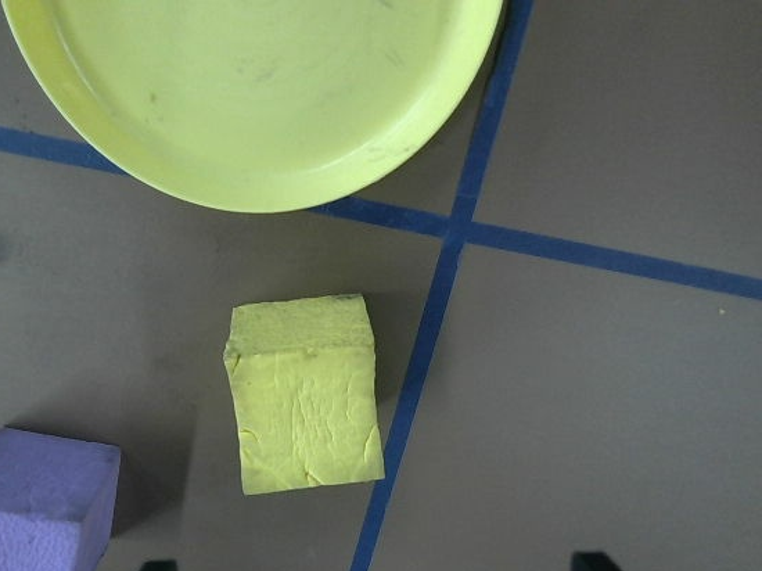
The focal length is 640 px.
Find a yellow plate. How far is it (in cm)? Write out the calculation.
Location: (240, 104)
Edge pixels: (57, 106), (455, 106)
Apparent size = 455 − 57 = 398 px
Physical size ≈ 15.2 cm
Depth = focal length × physical size / apparent size = 640 × 15.2 / 398 = 24.4 cm
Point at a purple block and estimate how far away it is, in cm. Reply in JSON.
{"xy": [24, 520], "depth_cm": 25.7}
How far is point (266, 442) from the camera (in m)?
0.25
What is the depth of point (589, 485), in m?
0.34
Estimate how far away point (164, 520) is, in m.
0.33
